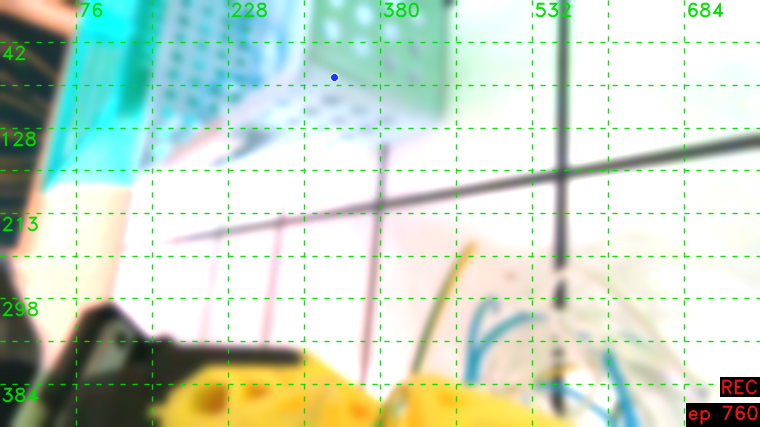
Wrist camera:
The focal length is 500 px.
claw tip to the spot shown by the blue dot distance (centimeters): 12.8
